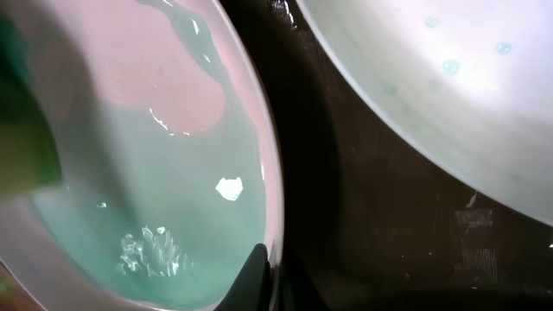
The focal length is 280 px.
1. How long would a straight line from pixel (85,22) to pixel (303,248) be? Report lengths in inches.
My estimate is 4.6 in.
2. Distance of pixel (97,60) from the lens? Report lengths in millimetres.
Pixel (97,60) sits about 107 mm away.
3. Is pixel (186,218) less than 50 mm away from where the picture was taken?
no
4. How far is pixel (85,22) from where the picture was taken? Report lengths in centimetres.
I'd say 10.5 cm.
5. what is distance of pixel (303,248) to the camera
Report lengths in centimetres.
About 10.0 cm.
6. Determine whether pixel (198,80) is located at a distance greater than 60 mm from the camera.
yes
